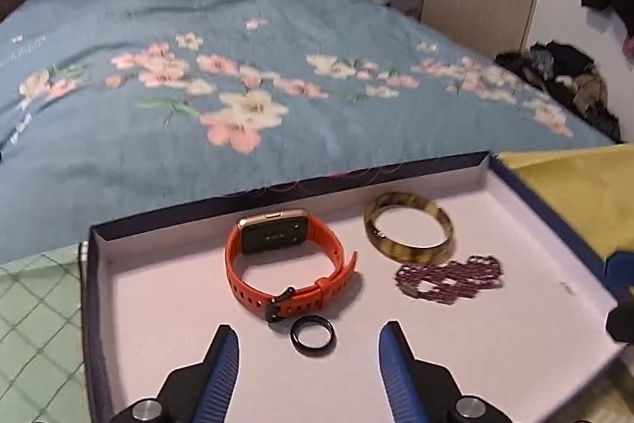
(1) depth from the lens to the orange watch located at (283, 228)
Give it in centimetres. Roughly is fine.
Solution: 23
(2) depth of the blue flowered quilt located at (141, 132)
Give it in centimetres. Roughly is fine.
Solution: 42
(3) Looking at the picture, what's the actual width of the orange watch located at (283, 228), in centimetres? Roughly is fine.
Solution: 7
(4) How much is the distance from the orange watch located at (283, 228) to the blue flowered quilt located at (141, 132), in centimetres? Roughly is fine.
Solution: 28
